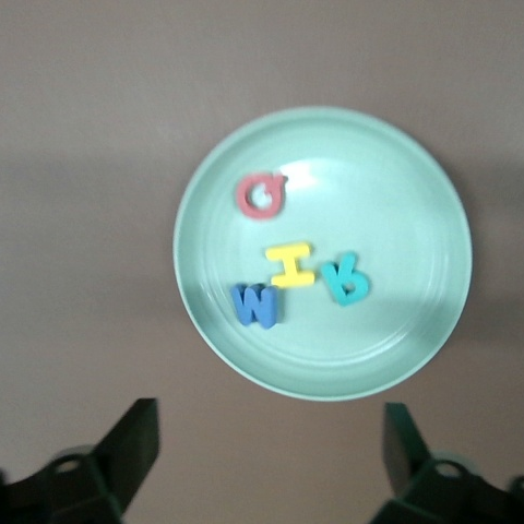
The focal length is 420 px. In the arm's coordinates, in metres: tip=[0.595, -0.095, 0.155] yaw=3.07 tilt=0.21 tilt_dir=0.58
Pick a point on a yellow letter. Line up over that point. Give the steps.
Yellow letter: at (293, 265)
Spot straight below the gripper: (318, 308)
Gap right in the picture ≈ -0.016 m
Gap up in the picture ≈ 0.033 m
Picture right, in the arm's axes = (cos(yaw), sin(yaw)) = (cos(3.07), sin(3.07)) = (-0.997, 0.072)
Picture up, in the arm's axes = (-sin(yaw), cos(yaw)) = (-0.072, -0.997)
Move = gap right × picture right + gap up × picture up = -0.016 × (-0.997, 0.072) + 0.033 × (-0.072, -0.997) = (0.014, -0.034) m
New position = tip + move = (0.595, -0.095) + (0.014, -0.034) = (0.609, -0.129) m
Distance to move = √(0.014² + (-0.034)²) = 0.037 m
Lined up to begin with (within 0.02 m)? 0.037 ≥ 0.02, so no
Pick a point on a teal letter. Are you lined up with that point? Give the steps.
Teal letter: at (346, 281)
Spot straight below the gripper: (318, 308)
Gap right in the picture ≈ 0.021 m
Gap up in the picture ≈ 0.023 m
Picture right, in the arm's axes = (cos(yaw), sin(yaw)) = (cos(3.07), sin(3.07)) = (-0.997, 0.072)
Picture up, in the arm's axes = (-sin(yaw), cos(yaw)) = (-0.072, -0.997)
Move = gap right × picture right + gap up × picture up = 0.021 × (-0.997, 0.072) + 0.023 × (-0.072, -0.997) = (-0.023, -0.021) m
New position = tip + move = (0.595, -0.095) + (-0.023, -0.021) = (0.572, -0.116) m
Distance to move = √((-0.023)² + (-0.021)²) = 0.031 m
Lined up (within 0.02 m)? 0.031 ≥ 0.02, so no
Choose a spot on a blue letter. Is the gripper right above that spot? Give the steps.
Blue letter: at (257, 305)
Spot straight below the gripper: (318, 308)
Gap right in the picture ≈ -0.044 m
Gap up in the picture ≈ 0.003 m
Picture right, in the arm's axes = (cos(yaw), sin(yaw)) = (cos(3.07), sin(3.07)) = (-0.997, 0.072)
Picture up, in the arm's axes = (-sin(yaw), cos(yaw)) = (-0.072, -0.997)
Move = gap right × picture right + gap up × picture up = -0.044 × (-0.997, 0.072) + 0.003 × (-0.072, -0.997) = (0.044, -0.006) m
New position = tip + move = (0.595, -0.095) + (0.044, -0.006) = (0.639, -0.101) m
Distance to move = √(0.044² + (-0.006)²) = 0.044 m
Lined up (within 0.02 m)? 0.044 ≥ 0.02, so no
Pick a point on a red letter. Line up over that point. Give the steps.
Red letter: at (262, 197)
Spot straight below the gripper: (318, 308)
Gap right in the picture ≈ -0.038 m
Gap up in the picture ≈ 0.080 m
Picture right, in the arm's axes = (cos(yaw), sin(yaw)) = (cos(3.07), sin(3.07)) = (-0.997, 0.072)
Picture up, in the arm's axes = (-sin(yaw), cos(yaw)) = (-0.072, -0.997)
Move = gap right × picture right + gap up × picture up = -0.038 × (-0.997, 0.072) + 0.080 × (-0.072, -0.997) = (0.032, -0.082) m
New position = tip + move = (0.595, -0.095) + (0.032, -0.082) = (0.627, -0.177) m
Distance to move = √(0.032² + (-0.082)²) = 0.088 m
Lined up to begin with (within 0.02 m)? 0.088 ≥ 0.02, so no
